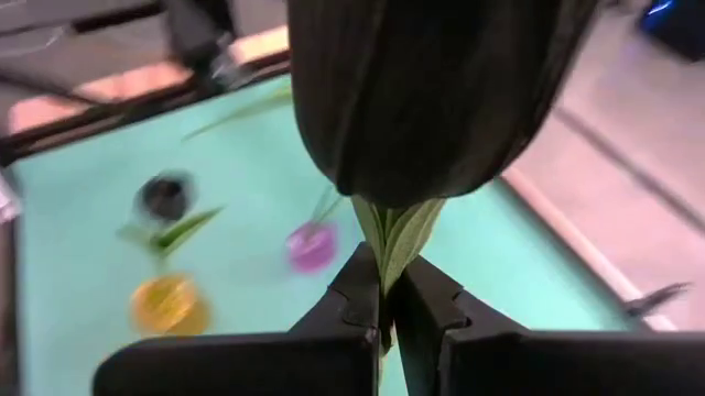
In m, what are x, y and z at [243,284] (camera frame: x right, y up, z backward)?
(-0.170, -0.126, -0.525)

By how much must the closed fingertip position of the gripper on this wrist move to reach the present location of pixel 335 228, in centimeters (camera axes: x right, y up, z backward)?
(-4.9, -2.8, -47.2)

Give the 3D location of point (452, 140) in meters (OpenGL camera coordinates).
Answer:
(0.017, 0.011, -0.066)

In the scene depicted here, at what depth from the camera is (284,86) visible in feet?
2.484

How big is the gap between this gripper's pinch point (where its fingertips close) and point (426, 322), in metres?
0.042

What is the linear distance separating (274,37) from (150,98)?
319 mm

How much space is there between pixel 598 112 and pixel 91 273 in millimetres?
2539

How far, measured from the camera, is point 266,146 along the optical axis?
0.668m

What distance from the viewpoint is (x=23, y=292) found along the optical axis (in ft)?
1.669

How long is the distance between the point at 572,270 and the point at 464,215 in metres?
0.182

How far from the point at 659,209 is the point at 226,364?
2.285 m

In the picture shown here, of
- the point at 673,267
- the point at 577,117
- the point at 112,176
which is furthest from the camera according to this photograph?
the point at 577,117

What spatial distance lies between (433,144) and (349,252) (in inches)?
19.75

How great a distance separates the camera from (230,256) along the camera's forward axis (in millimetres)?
548

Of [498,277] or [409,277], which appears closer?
[409,277]

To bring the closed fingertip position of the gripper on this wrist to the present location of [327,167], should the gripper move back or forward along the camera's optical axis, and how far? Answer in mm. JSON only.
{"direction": "back", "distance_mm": 34}

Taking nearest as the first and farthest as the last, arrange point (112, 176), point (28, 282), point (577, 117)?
point (28, 282)
point (112, 176)
point (577, 117)

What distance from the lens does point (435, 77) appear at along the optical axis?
59 mm

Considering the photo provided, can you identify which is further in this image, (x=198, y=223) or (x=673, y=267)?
(x=673, y=267)

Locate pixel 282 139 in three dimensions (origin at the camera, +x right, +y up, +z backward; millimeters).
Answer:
(-146, 115, -680)

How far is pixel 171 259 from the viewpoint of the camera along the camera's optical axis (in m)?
0.542

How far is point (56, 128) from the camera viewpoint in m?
0.672

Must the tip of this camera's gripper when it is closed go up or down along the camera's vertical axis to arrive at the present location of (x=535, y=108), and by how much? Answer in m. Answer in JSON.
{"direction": "up", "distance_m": 0.035}

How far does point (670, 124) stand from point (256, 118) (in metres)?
2.525

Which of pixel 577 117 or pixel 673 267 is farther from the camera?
pixel 577 117

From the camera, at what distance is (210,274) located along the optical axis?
0.532 metres

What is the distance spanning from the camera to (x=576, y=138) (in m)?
2.019
